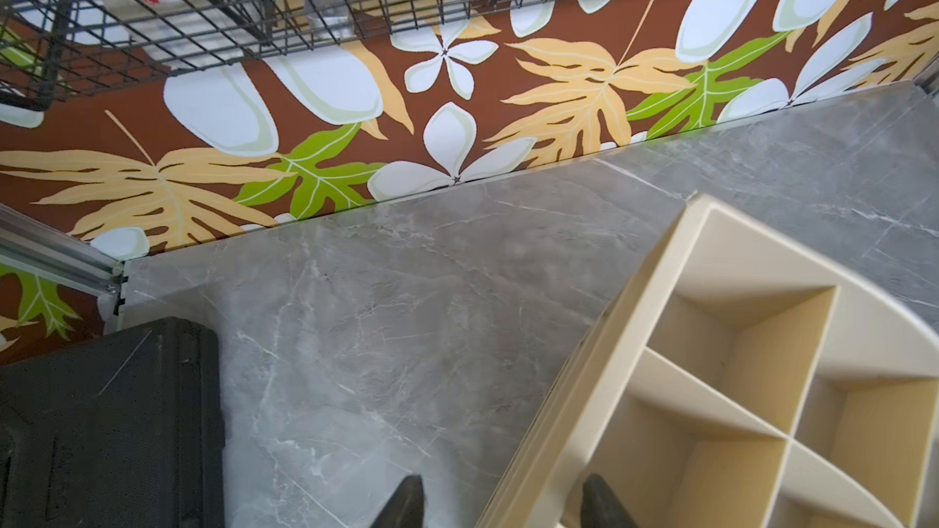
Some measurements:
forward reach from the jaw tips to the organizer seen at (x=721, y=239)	6.3 cm
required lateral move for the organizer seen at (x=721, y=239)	right
